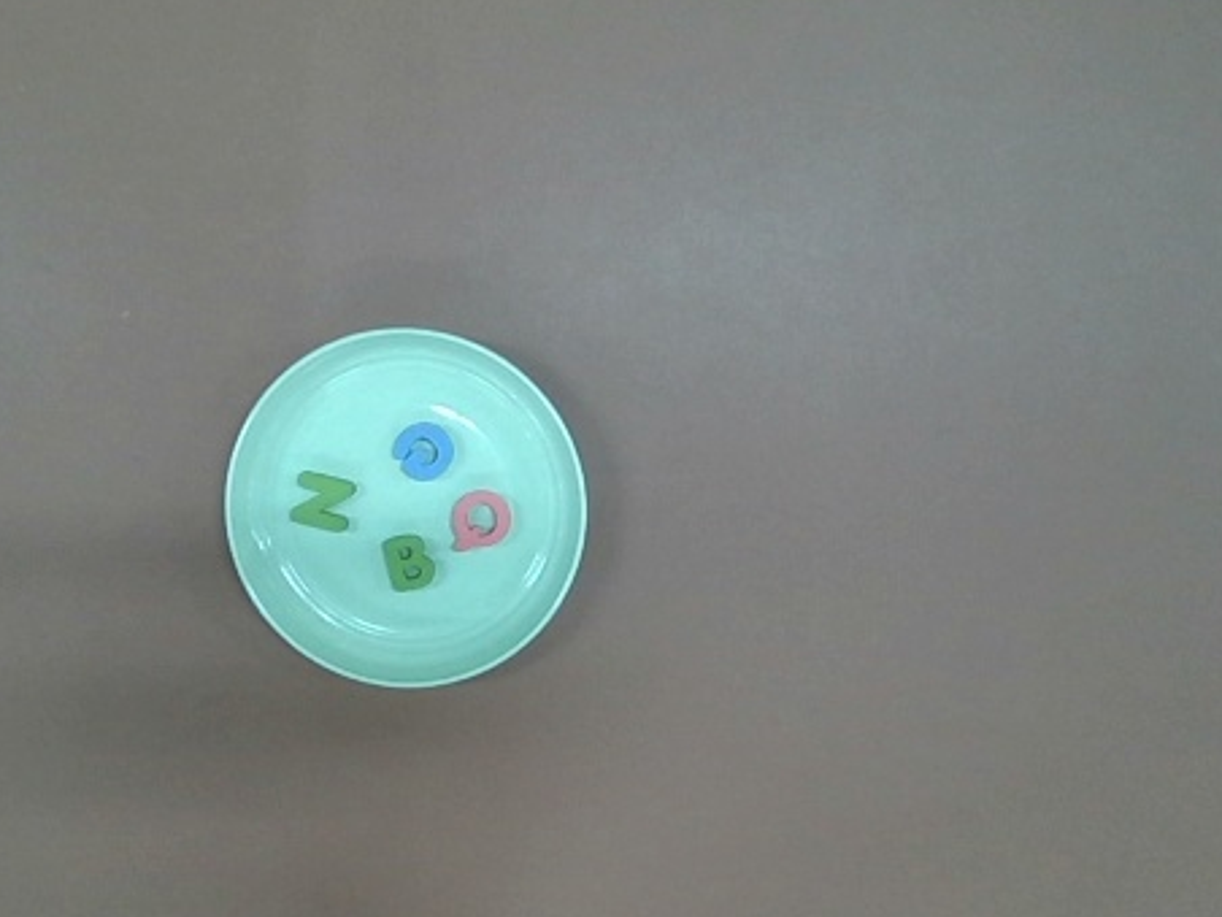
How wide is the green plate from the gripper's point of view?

I'd estimate 197 millimetres.

